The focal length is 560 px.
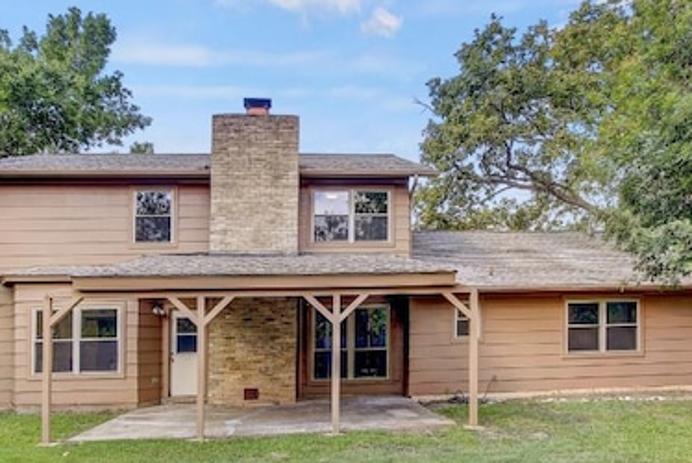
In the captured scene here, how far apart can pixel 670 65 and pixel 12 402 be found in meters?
15.0

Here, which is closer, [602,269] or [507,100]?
[602,269]

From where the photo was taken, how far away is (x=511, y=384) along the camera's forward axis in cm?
1125

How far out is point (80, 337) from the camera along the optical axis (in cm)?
1001

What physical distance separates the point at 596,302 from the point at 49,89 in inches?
606

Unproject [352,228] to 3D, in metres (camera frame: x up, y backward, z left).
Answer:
(0.02, -11.36, -0.11)

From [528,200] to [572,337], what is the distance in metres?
10.2

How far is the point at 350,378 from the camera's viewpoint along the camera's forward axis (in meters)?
11.1

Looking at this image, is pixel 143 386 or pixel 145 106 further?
pixel 145 106

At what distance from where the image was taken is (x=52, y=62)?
17072mm

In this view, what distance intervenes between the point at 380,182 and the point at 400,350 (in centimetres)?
344

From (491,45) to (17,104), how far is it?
48.8 feet

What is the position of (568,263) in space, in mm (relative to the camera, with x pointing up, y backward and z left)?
(-760, -12476, -4863)

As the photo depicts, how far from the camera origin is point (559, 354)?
1151cm

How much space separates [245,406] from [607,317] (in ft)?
25.2

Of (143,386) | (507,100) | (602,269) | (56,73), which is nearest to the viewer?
(143,386)

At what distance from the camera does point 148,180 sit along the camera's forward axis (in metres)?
10.9

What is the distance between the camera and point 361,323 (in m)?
11.2

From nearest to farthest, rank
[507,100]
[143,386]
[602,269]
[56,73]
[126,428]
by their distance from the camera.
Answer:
[126,428], [143,386], [602,269], [56,73], [507,100]

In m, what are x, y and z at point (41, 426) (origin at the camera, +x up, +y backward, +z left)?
(-2.98, -7.98, 4.64)

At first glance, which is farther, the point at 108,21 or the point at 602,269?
the point at 108,21

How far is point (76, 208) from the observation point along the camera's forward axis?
10.7m

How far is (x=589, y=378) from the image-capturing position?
37.9 feet
